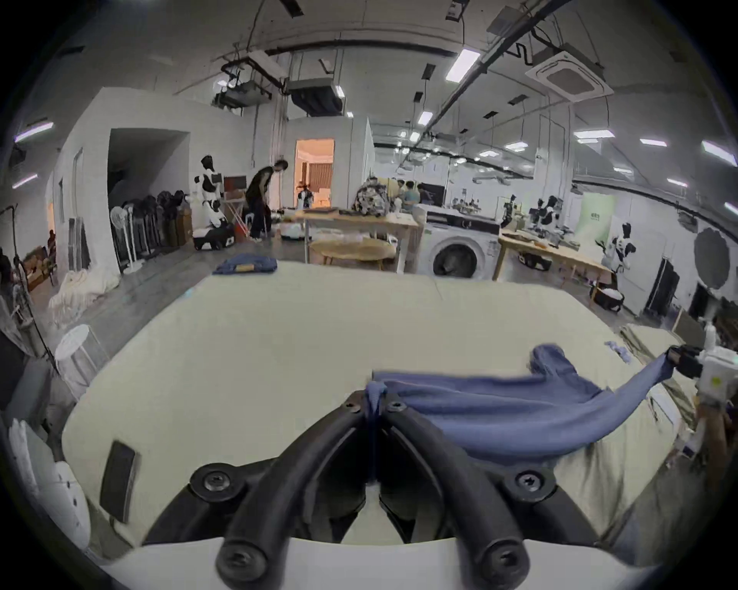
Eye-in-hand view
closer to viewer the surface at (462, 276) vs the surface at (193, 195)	surface at (462, 276)
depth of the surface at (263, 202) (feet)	11
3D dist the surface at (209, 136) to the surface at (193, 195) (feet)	7
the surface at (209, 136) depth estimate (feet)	10
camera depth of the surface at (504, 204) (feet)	19
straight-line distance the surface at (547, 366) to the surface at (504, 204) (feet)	23
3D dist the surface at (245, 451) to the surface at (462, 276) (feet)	6
